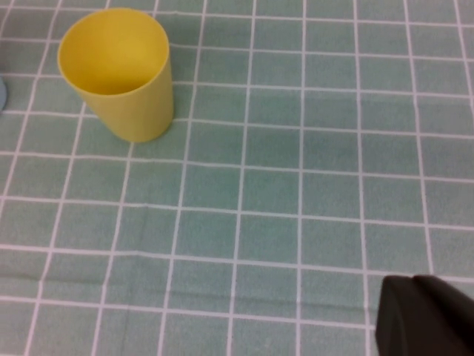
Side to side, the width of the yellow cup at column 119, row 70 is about 10 centimeters.
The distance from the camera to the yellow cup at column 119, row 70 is 38 centimeters.
